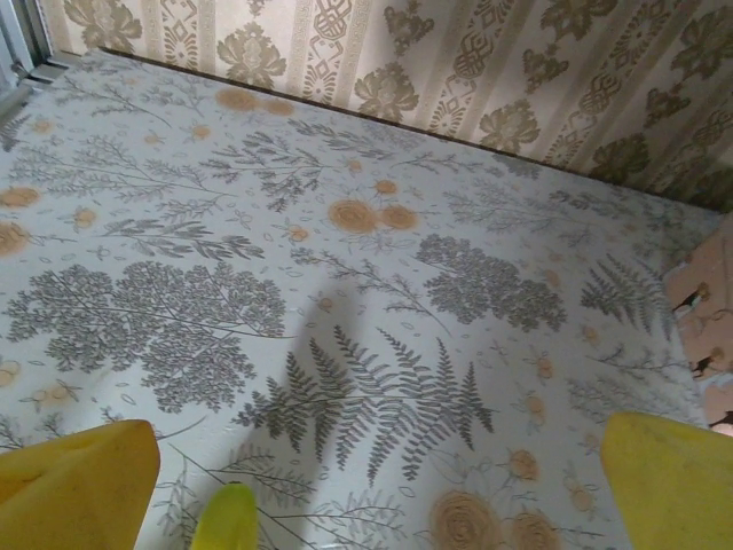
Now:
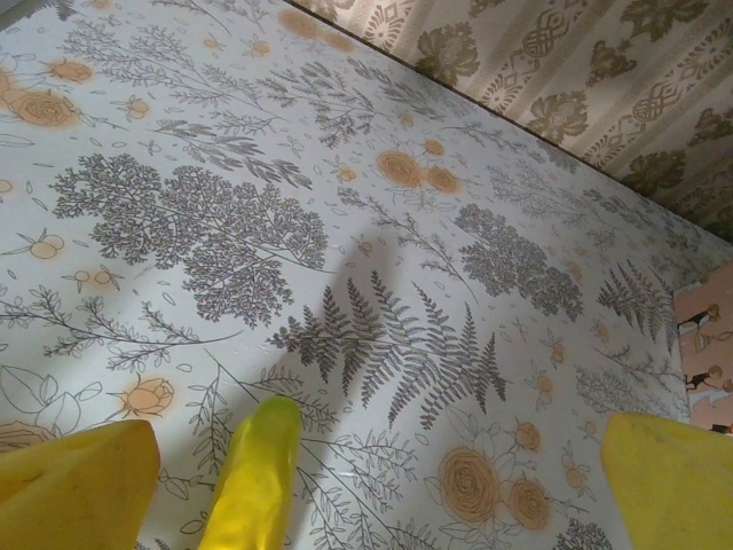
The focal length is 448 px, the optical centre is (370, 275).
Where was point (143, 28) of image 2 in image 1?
[85, 140]
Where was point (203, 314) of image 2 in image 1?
[164, 408]
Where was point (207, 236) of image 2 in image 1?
[163, 328]
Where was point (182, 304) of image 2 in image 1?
[142, 401]
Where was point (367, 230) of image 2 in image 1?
[324, 286]
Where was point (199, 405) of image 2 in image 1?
[167, 503]
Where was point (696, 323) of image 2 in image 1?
[690, 306]
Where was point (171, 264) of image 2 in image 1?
[128, 363]
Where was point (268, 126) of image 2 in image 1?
[215, 205]
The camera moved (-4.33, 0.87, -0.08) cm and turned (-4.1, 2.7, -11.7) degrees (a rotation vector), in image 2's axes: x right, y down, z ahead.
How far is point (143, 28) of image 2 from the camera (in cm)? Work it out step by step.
Match in image 1: (85, 140)
Lens distortion: small
Corrected for the turn = (85, 140) rotated by (4.1, -2.7, 11.7) degrees = (85, 38)
Disparity in x = 85 - 143 = -58 px
Pixels from centre = 85 - 370 = -285 px
Depth = (focal length × move right - pixels from centre × move ahead) / disparity = (448 × (-4.33) - (-285) × (-0.08)) / (-58) = (-1939.84 - 22.8) / (-58) = -1962.64 / (-58) = 33.8 cm
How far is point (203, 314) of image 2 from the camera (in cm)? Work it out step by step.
Match in image 1: (164, 408)
Lens distortion: small
Corrected for the turn = (164, 408) rotated by (4.1, -2.7, 11.7) degrees = (121, 330)
Disparity in x = 121 - 203 = -82 px
Pixels from centre = 121 - 370 = -249 px
Depth = (focal length × move right - pixels from centre × move ahead) / disparity = (448 × (-4.33) - (-249) × (-0.08)) / (-82) = (-1939.84 - 19.92) / (-82) = -1959.76 / (-82) = 23.9 cm
